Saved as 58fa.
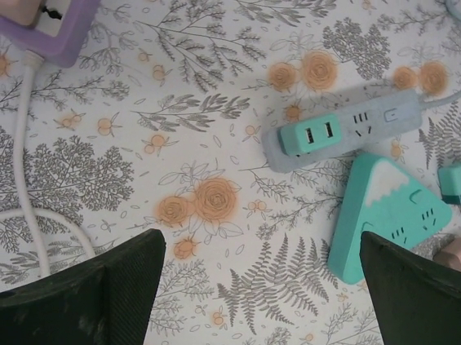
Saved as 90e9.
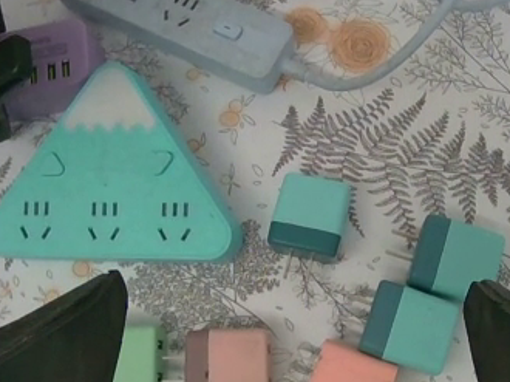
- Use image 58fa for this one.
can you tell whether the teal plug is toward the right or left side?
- right
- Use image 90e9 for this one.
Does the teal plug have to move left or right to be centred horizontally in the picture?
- left
